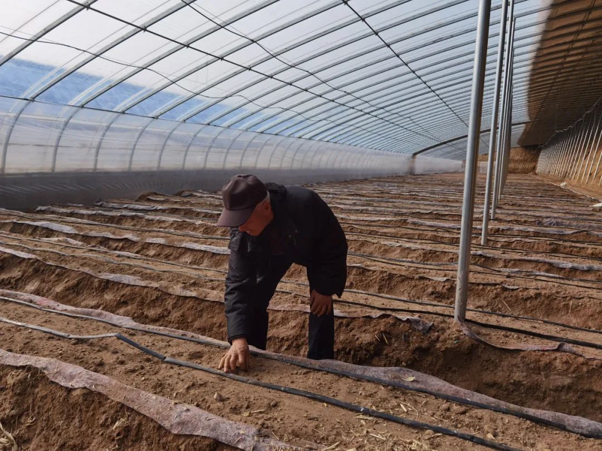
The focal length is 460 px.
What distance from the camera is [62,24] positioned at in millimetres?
7875

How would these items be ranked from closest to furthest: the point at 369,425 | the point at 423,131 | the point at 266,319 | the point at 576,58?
the point at 369,425 < the point at 266,319 < the point at 576,58 < the point at 423,131

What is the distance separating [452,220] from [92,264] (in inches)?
275

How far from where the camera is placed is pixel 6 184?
10188 mm

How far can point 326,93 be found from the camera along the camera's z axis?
14.9 meters

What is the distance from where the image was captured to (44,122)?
10.4 metres

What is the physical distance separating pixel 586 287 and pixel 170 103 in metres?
10.8

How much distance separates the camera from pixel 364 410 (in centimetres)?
256

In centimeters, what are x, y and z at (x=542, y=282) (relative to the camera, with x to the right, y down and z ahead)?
(280, 66, 530)

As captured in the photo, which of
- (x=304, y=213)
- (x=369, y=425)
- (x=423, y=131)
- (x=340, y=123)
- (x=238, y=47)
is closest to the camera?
(x=369, y=425)

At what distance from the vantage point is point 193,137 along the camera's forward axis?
1453 cm

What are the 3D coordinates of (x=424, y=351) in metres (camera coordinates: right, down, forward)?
(1.06, 1.08, 3.92)

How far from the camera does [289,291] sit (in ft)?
16.4

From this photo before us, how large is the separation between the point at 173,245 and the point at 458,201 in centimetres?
907

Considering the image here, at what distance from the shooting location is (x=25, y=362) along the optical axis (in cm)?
294

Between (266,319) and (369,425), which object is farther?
(266,319)

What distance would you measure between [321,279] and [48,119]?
9852 millimetres

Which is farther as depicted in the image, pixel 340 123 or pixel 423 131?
pixel 423 131

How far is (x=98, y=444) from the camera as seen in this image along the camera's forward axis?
2.41 meters

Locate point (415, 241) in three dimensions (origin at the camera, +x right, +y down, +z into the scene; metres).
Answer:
(1.85, 0.27, 7.41)

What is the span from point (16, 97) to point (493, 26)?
11643mm

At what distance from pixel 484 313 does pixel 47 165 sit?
10.4 meters

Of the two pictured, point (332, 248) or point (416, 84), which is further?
point (416, 84)
